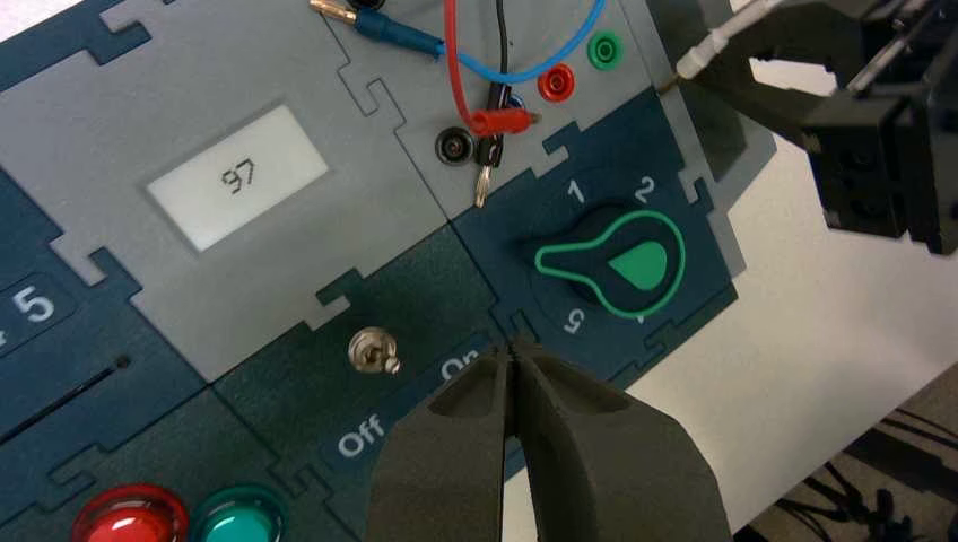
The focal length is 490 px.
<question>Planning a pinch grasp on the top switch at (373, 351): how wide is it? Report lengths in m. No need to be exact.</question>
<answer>0.02</answer>
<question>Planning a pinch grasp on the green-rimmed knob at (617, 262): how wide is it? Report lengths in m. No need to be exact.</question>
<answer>0.05</answer>
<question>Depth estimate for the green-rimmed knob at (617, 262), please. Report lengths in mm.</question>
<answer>184</answer>
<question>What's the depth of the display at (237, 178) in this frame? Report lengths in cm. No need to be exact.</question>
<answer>16</answer>
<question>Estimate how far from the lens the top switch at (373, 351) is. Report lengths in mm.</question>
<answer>180</answer>
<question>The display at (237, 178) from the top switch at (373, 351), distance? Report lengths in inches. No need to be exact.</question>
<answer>3</answer>
